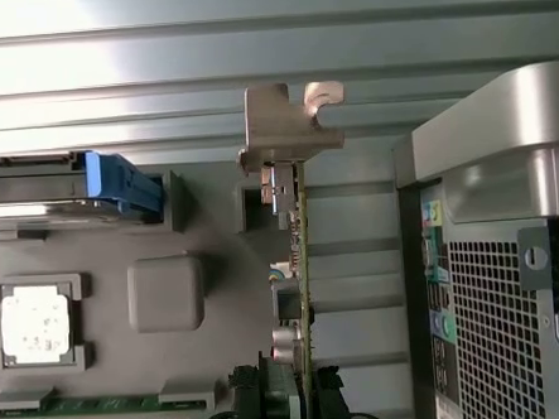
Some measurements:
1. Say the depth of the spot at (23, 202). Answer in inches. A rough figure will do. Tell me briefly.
Somewhere near 7 inches.
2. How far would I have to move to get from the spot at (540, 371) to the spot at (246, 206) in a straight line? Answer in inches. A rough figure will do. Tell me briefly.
approx 7 inches
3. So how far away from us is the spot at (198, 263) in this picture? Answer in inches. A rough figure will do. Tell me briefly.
I'd say 8 inches.
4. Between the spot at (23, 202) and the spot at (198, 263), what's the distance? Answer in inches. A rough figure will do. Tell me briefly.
I'd say 3 inches.
